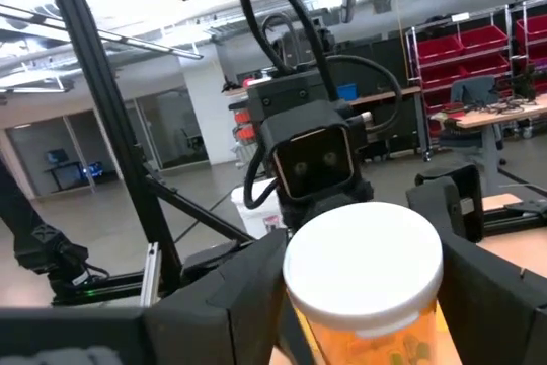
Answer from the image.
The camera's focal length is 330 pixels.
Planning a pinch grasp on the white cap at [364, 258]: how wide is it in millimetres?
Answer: about 42 mm
